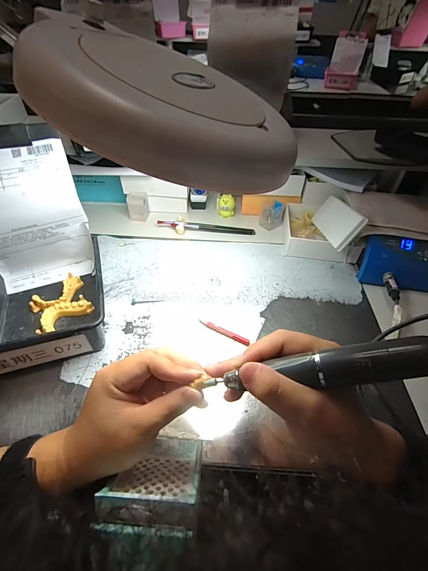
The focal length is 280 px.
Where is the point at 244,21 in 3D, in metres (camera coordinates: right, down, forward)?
(0.052, -0.445, 0.480)

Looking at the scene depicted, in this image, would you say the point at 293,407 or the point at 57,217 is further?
the point at 57,217

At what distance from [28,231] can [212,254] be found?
0.930 feet

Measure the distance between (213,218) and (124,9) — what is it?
0.38 metres

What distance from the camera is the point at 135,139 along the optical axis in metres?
0.16

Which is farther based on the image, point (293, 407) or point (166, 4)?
point (166, 4)

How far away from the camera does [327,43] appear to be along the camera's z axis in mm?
1601

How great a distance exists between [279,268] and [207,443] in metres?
0.30

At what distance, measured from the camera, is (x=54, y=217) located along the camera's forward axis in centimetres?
40.1

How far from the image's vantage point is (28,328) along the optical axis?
1.289 ft

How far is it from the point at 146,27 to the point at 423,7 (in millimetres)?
1827

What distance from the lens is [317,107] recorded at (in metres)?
1.43

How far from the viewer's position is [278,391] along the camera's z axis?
0.637 ft

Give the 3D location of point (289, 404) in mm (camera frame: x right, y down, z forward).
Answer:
(51, 80, 193)

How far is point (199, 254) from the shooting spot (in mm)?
515

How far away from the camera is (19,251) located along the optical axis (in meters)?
0.42

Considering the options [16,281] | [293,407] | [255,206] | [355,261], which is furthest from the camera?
[255,206]

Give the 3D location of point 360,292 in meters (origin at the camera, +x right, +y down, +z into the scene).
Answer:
(0.237, 0.012, 0.460)

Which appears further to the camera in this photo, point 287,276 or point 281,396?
point 287,276

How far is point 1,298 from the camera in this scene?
16.45 inches

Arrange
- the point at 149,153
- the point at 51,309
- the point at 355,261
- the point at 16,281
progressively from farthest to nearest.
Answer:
the point at 355,261
the point at 16,281
the point at 51,309
the point at 149,153

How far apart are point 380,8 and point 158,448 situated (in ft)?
8.54

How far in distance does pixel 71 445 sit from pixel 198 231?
1.356ft
